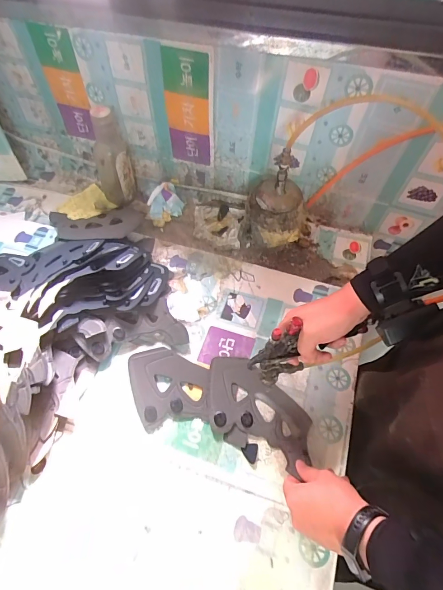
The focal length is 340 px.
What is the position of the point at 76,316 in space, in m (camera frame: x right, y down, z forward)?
(-0.250, 0.038, 0.591)

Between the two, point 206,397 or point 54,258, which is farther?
point 54,258

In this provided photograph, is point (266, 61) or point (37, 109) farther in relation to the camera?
point (37, 109)

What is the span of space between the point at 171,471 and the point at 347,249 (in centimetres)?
53.8

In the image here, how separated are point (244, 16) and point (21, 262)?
1.933ft

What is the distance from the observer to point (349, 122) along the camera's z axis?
580 mm

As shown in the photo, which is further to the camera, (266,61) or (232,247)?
(232,247)

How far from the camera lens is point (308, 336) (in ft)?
1.410

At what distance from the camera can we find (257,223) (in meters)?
0.648

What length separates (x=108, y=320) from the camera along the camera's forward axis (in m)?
0.611

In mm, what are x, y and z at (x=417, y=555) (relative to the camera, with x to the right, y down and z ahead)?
(194, 259, 340)

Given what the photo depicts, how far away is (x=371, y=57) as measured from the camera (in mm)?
500

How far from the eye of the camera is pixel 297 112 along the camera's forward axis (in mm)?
597

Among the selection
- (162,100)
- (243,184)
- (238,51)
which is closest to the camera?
(238,51)

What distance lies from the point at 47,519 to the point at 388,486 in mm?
477

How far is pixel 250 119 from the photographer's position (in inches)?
24.89

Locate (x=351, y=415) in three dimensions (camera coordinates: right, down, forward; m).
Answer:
(0.207, 0.193, 0.550)

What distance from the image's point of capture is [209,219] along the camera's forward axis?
764mm

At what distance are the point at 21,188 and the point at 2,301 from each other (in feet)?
1.206

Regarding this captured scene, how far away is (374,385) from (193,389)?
287 mm

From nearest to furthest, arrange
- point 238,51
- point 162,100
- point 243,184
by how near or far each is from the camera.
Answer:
point 238,51, point 162,100, point 243,184

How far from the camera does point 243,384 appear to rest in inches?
22.53

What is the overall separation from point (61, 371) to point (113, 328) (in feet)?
0.350
